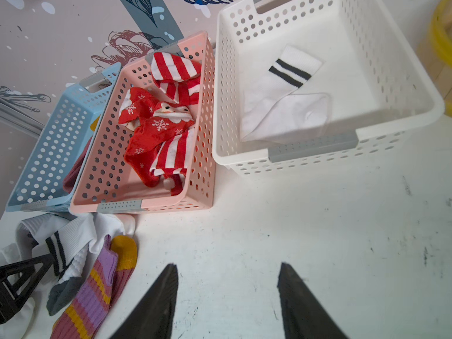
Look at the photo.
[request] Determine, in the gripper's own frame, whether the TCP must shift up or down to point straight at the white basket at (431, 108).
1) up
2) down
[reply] 1) up
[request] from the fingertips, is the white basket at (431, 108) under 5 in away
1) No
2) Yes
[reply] 1) No
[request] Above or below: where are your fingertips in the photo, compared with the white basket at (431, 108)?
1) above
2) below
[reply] 2) below
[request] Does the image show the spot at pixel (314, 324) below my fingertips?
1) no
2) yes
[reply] 2) yes
